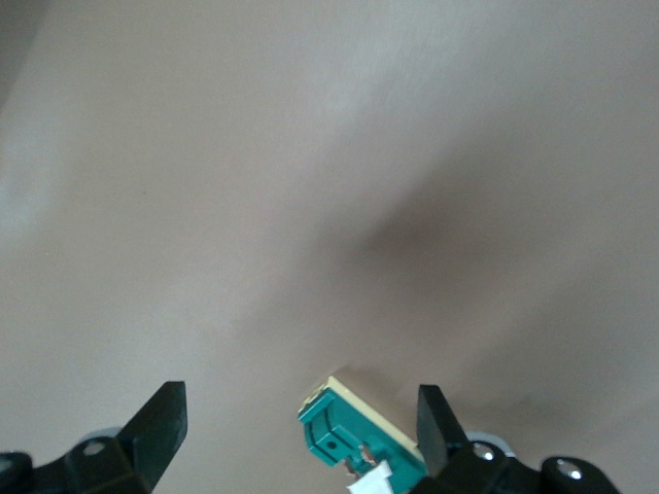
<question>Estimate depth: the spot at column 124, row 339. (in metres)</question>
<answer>~0.386m</answer>
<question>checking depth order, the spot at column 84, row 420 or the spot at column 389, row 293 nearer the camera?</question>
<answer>the spot at column 389, row 293</answer>
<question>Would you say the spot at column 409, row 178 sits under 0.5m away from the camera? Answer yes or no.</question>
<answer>yes</answer>
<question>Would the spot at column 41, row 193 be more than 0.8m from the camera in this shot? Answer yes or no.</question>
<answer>no</answer>
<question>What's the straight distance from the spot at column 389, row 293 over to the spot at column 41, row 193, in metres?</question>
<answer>~0.317m</answer>
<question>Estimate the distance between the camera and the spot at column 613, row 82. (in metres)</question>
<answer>~0.256m</answer>
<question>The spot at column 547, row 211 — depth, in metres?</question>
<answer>~0.287m</answer>
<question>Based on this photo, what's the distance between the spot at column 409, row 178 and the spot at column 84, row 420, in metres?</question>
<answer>~0.425m</answer>
